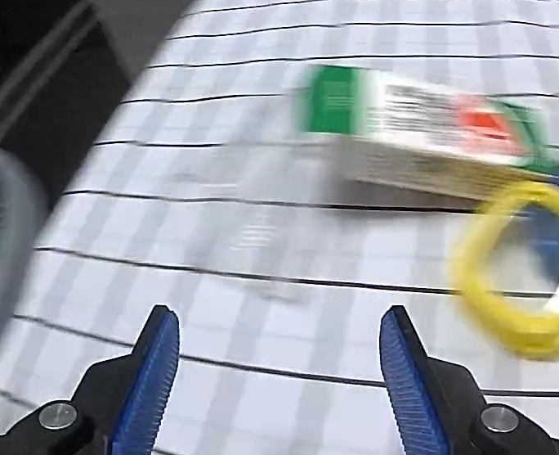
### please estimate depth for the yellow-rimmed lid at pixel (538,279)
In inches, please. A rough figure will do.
The depth is 8 inches.

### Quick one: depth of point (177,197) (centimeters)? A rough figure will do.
Roughly 29 centimeters from the viewpoint.

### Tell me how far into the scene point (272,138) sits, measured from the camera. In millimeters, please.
About 308 millimeters from the camera.

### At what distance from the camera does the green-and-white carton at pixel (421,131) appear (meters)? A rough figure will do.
That's 0.22 meters.

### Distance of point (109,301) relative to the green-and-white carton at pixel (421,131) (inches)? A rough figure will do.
~7 inches

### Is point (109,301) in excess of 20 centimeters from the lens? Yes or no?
Yes

